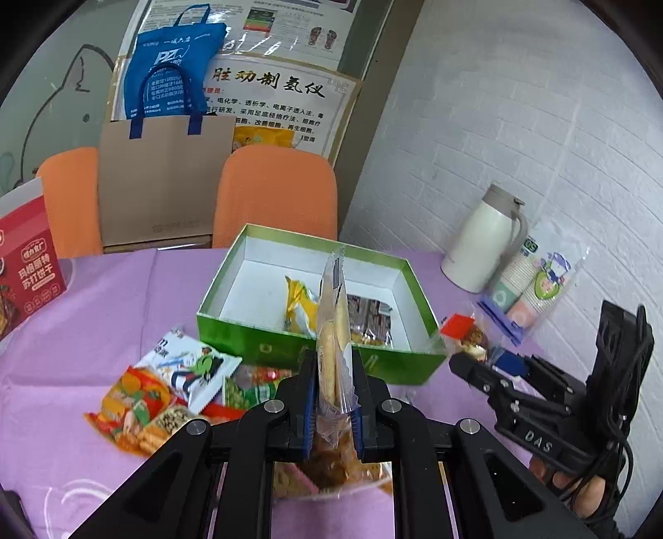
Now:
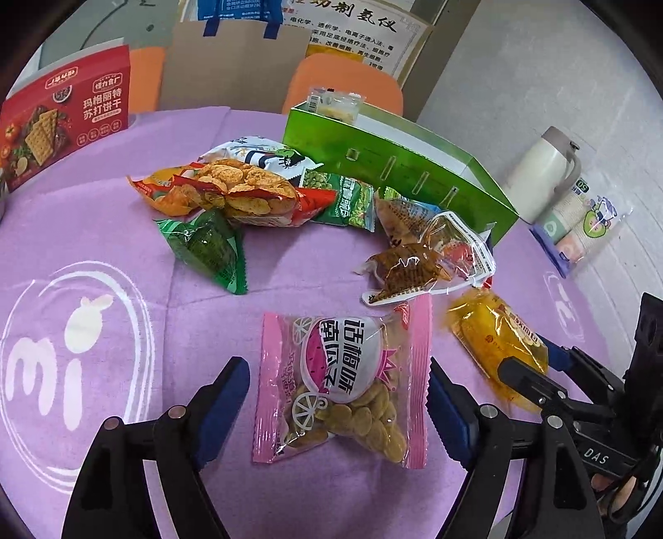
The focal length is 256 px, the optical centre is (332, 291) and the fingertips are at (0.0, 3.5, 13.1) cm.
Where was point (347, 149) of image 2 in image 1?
[259, 344]
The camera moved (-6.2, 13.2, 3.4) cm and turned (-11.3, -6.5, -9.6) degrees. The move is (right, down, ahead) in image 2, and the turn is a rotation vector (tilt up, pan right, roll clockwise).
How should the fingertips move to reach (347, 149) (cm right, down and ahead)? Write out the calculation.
Match in image 1: (259, 344)
Lens distortion: too large to triangulate
Depth by eye ≈ 22.1 cm
Right of the camera ≈ 1.4 cm
Down from the camera ≈ -13.7 cm
Offset = (right, down, depth) - fingertips = (1.4, -13.7, 22.1) - (0.0, 3.5, 13.1) = (1.4, -17.2, 9.0) cm
Between the fingers? no
